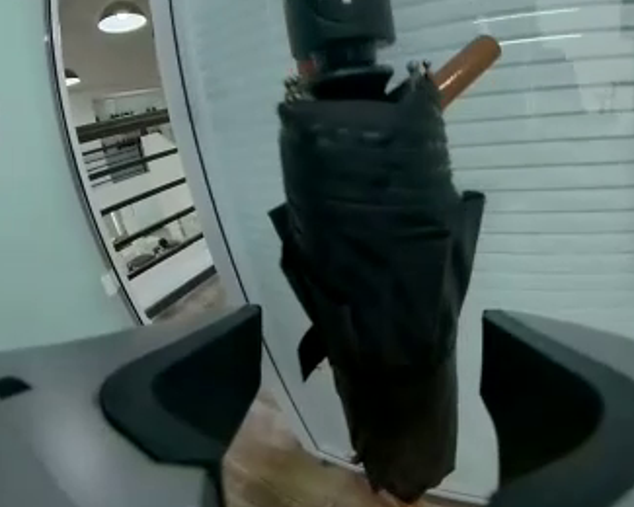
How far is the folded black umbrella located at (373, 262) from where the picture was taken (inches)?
Approximately 2.7 inches.
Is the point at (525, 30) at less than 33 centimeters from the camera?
Yes.
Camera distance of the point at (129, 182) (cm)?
Approximately 319.2 centimeters.
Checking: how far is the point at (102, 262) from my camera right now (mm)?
Approximately 1092 millimeters.
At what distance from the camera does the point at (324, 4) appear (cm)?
Approximately 5.6 centimeters.
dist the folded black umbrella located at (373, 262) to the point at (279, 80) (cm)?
Approximately 28.7 centimeters.
